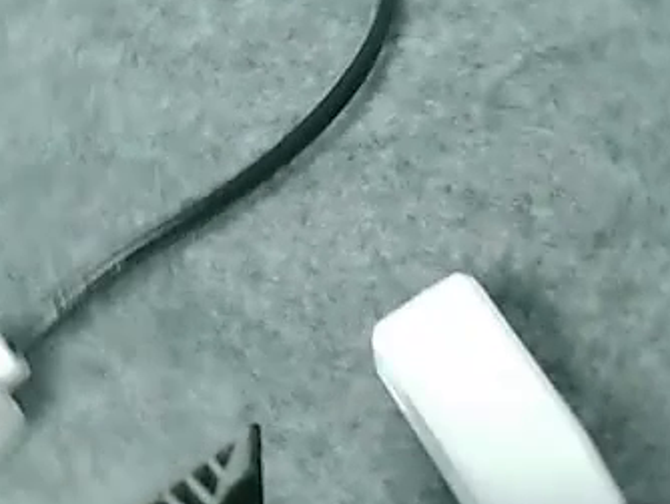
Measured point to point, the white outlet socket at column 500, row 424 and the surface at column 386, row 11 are 109 mm apart.
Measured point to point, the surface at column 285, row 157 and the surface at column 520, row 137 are 53 mm apart.
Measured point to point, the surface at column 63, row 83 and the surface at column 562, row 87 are 122 mm apart.
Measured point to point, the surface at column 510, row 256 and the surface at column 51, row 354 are 105 mm apart.
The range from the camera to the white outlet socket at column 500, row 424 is 150 mm.
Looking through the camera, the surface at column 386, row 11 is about 215 mm away.
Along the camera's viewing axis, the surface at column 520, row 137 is 199 mm out.
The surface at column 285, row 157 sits 206 mm from the camera.
